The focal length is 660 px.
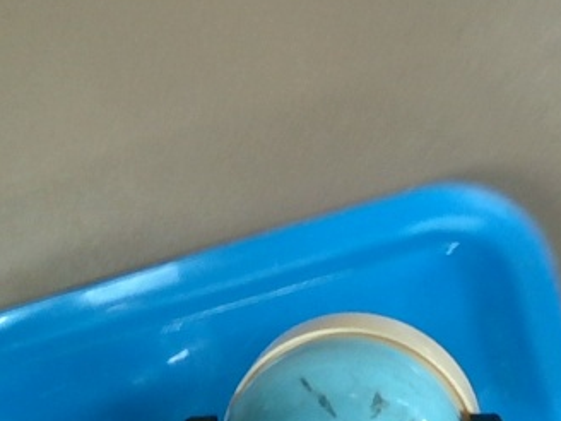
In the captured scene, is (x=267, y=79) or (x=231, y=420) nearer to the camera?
(x=231, y=420)

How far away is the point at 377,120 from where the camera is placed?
0.253m

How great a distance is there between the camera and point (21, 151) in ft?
0.936

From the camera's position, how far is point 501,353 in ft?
0.786

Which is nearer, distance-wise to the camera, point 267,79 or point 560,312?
point 560,312

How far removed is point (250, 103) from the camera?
0.263 m

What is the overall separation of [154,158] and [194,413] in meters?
0.104

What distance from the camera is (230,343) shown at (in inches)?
10.63

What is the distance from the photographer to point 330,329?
159mm

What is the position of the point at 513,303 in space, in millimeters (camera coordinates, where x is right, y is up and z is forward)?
(81, -32, 221)

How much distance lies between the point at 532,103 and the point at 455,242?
0.201 ft

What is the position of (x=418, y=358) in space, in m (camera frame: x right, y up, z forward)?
(0.031, -0.034, 0.149)

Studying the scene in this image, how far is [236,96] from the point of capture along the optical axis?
26.4 cm

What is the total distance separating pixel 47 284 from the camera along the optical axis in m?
0.289

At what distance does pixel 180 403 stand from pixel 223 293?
0.199 ft

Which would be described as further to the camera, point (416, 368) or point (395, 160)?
point (395, 160)

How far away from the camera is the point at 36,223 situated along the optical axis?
287 mm

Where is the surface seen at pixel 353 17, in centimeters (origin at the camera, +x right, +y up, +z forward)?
(2.8, 7.4, 25.1)

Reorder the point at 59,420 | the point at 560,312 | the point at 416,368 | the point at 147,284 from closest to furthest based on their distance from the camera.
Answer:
the point at 416,368, the point at 560,312, the point at 147,284, the point at 59,420

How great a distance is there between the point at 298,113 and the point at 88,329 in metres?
0.111

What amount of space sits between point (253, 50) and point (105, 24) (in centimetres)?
6.0

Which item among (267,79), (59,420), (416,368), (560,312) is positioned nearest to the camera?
(416,368)

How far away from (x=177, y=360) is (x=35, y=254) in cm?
7.3
